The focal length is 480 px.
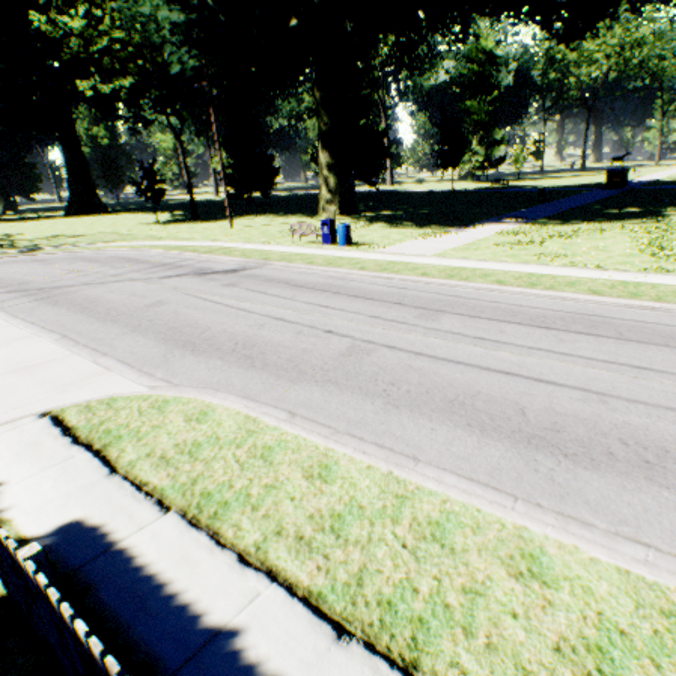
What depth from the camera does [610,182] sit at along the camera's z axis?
44.2 m

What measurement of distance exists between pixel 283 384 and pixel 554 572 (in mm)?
5675

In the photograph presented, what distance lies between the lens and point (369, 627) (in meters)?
3.95

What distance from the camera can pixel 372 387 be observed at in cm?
843

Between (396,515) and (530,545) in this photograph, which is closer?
(530,545)

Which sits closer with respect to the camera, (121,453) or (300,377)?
(121,453)

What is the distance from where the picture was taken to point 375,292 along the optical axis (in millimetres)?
14572

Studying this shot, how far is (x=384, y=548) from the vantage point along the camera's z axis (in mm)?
4735

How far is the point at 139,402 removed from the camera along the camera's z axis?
849 centimetres

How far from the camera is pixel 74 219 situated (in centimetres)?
5345

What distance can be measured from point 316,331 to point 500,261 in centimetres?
876

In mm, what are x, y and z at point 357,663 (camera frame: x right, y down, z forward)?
(160, 2500, 3685)

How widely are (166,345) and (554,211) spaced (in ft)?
90.6

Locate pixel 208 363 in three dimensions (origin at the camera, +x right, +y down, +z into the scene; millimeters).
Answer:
(-2630, 525, 10158)

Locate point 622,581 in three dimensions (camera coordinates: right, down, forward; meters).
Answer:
(2.51, 2.15, 4.04)

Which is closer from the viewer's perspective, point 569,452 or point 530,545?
point 530,545

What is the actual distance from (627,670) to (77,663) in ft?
12.7

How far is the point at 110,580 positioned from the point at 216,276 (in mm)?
14958

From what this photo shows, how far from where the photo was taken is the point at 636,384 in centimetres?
758

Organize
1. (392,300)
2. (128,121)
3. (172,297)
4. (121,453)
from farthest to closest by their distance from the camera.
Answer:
(128,121) > (172,297) > (392,300) > (121,453)

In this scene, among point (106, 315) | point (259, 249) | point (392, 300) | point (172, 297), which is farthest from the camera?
point (259, 249)

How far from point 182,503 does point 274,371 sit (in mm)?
4020

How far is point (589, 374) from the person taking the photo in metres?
8.10
